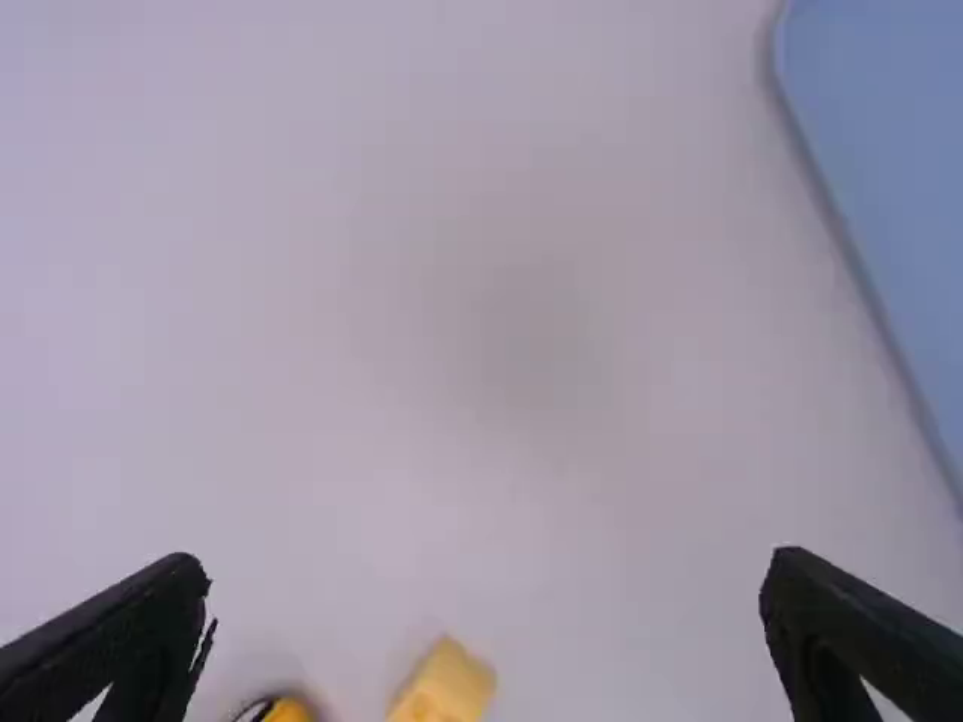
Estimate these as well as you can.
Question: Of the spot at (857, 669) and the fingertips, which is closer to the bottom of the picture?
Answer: The spot at (857, 669).

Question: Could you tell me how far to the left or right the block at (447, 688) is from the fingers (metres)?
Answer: Left: 0.02 metres.

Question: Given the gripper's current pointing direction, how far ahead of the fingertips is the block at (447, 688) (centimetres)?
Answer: 11 centimetres.

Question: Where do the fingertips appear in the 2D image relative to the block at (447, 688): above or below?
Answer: Above.

